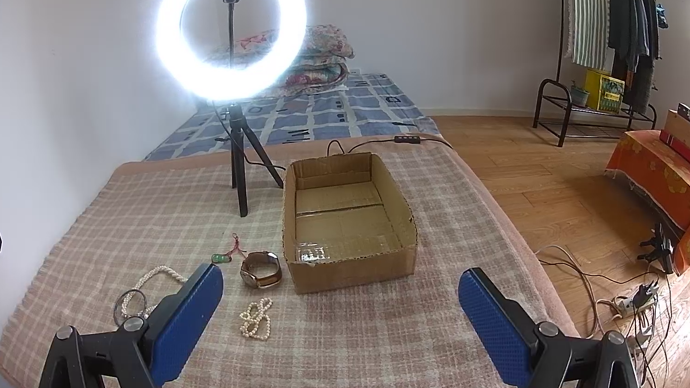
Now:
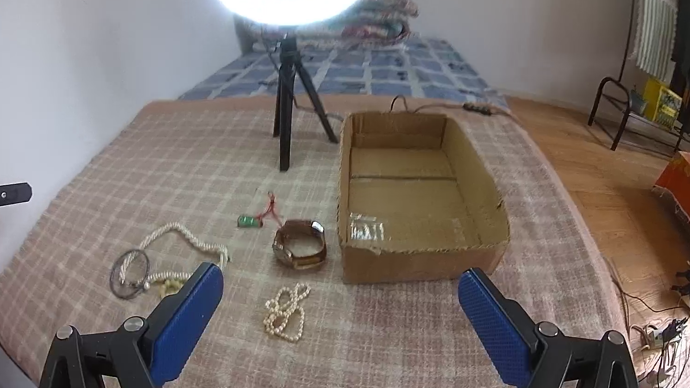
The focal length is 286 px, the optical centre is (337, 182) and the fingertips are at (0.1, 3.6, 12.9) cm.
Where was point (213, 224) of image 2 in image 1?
[192, 264]
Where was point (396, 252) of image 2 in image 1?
[326, 262]
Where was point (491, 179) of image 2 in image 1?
[404, 200]
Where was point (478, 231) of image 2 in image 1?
[400, 242]
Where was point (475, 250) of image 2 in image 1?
[387, 255]
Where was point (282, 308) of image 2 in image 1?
[253, 317]
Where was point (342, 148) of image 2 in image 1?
[286, 193]
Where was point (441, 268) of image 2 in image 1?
[364, 272]
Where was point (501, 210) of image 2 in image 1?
[412, 223]
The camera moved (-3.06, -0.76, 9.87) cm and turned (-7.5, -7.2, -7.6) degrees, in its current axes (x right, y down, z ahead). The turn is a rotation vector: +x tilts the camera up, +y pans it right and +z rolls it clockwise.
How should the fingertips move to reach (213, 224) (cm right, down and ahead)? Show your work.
In image 1: (192, 264)
Lens distortion: too large to triangulate
Estimated depth ≈ 34.2 cm
Right of the camera ≈ -16.0 cm
Down from the camera ≈ 5.5 cm
Offset = (right, down, depth) - fingertips = (-16.0, 5.5, 34.2) - (0.1, 3.6, 12.9) = (-16.1, 1.9, 21.3) cm
Would the fingertips close on that exact spot? no
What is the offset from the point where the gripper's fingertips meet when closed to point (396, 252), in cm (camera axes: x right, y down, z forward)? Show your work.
In image 1: (326, 262)
Lens distortion: too large to triangulate
Estimated depth ≈ 22.7 cm
Right of the camera ≈ 4.8 cm
Down from the camera ≈ 5.7 cm
Offset = (right, down, depth) - fingertips = (4.8, 5.7, 22.7) - (0.1, 3.6, 12.9) = (4.7, 2.1, 9.8) cm
Would the fingertips close on that exact spot? no
